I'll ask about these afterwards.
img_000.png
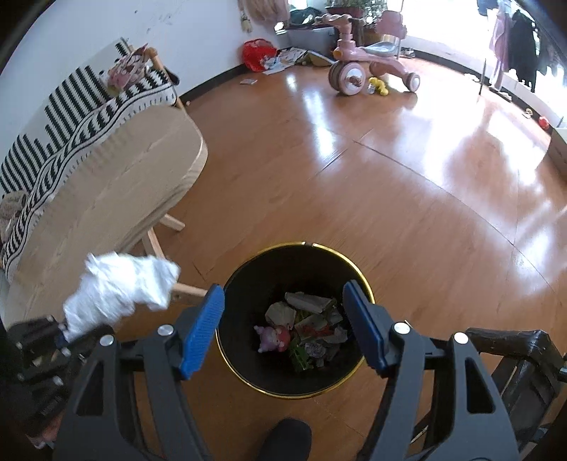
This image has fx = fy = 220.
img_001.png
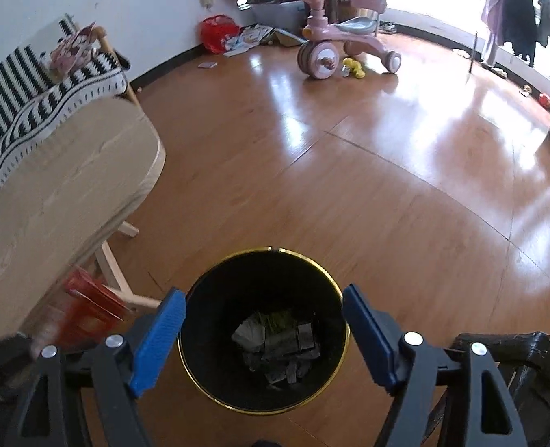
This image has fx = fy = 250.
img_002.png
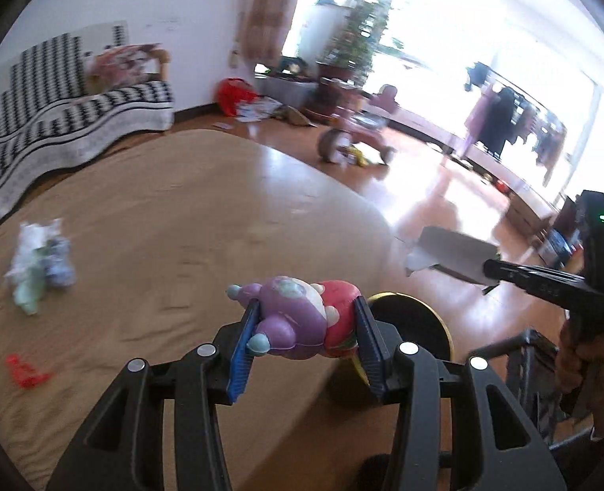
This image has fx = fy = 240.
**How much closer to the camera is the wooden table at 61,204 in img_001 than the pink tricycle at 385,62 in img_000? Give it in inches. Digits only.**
27.3

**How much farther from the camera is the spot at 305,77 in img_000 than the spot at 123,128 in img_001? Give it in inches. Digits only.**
42.1

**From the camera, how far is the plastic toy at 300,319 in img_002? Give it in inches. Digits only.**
3.9

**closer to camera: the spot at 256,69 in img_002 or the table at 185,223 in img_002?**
table at 185,223 in img_002

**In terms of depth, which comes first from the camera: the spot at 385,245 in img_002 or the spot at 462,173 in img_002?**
spot at 385,245 in img_002

